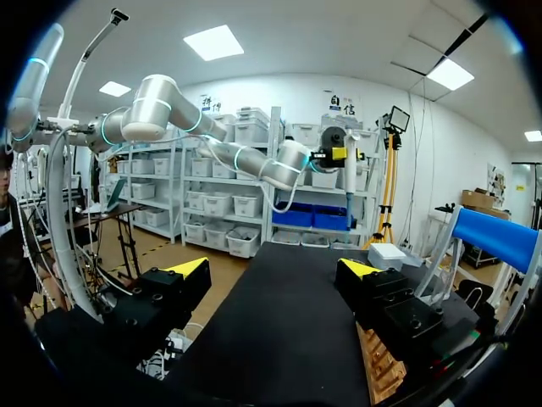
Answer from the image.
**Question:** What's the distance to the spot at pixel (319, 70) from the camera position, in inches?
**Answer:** Its depth is about 80.4 inches.

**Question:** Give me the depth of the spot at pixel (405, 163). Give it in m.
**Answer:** That's 2.014 metres.

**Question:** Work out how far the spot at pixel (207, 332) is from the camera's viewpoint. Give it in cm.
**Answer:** Maybe 25.0 centimetres.

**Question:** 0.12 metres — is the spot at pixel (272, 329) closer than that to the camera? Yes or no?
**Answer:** no

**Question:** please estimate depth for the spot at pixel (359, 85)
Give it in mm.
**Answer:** Its depth is about 2030 millimetres.

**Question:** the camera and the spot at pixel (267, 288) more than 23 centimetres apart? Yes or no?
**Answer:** yes

